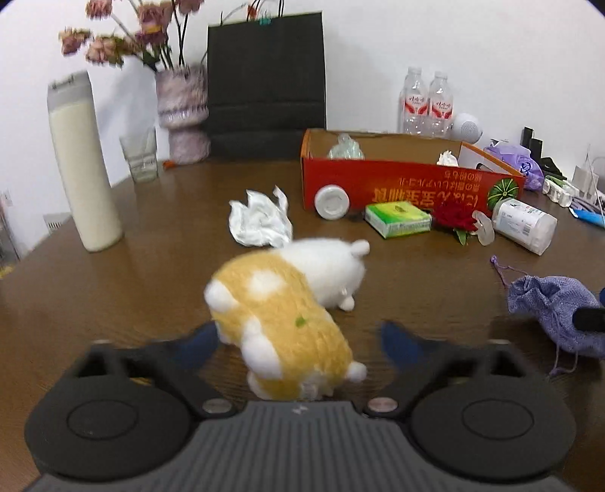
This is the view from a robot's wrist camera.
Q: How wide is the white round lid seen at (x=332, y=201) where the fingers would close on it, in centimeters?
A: I'd say 4.2 centimeters.
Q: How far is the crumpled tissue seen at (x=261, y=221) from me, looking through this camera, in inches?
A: Somewhere near 11.2 inches.
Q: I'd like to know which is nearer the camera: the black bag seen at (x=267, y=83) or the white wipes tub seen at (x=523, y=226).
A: The white wipes tub is in front.
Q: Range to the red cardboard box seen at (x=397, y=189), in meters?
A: Roughly 0.331 meters.
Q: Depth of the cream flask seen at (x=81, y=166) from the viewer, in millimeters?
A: Around 242 millimeters.
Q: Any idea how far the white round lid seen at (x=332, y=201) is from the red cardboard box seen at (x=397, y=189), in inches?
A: Around 3.3 inches.
